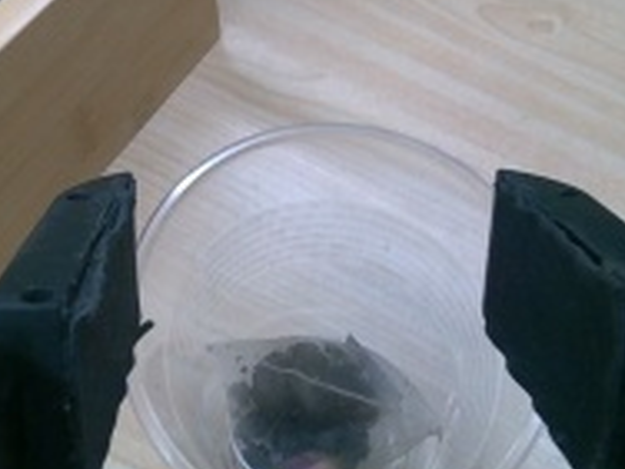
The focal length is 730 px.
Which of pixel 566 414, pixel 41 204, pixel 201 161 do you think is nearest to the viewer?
pixel 566 414

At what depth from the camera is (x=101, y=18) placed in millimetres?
195

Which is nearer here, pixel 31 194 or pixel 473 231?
pixel 31 194

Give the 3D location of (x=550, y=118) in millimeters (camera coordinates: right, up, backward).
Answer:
(80, 40, -250)

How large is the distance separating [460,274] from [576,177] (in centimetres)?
5.3

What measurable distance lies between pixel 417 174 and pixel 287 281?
0.056 meters

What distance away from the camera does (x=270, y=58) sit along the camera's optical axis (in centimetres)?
26.1

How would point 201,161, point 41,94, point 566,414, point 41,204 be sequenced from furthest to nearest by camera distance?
point 201,161 > point 41,204 > point 41,94 > point 566,414

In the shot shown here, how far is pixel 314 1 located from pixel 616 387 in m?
0.226

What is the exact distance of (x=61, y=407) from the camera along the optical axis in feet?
0.229

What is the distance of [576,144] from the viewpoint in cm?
24.6

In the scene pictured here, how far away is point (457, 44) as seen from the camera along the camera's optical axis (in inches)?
10.43

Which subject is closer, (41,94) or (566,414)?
(566,414)

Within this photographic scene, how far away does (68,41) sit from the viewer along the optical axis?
188 mm

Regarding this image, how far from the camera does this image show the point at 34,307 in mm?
68

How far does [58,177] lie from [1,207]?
22 mm

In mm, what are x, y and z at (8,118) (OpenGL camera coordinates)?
(-79, 30, -181)

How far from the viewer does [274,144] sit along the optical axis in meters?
0.241

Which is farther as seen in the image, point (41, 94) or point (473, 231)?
point (473, 231)

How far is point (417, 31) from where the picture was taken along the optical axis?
0.878 feet

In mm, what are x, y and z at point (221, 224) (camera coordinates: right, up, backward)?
(-29, 3, -229)

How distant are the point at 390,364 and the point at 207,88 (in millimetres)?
115

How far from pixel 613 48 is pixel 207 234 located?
161 millimetres
